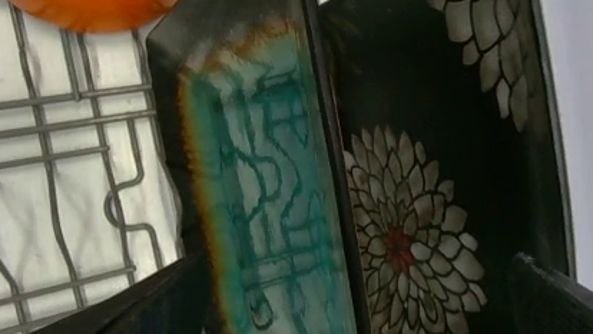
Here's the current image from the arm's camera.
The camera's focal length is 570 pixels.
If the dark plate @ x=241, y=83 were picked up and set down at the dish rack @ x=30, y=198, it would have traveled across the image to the left.
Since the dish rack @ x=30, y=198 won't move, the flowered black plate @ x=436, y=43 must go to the left in the image to meet it.
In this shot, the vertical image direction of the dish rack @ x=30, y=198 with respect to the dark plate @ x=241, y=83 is down.
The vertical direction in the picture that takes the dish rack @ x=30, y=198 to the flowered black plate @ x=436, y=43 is up.
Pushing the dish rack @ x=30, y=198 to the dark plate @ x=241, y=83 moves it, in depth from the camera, closer
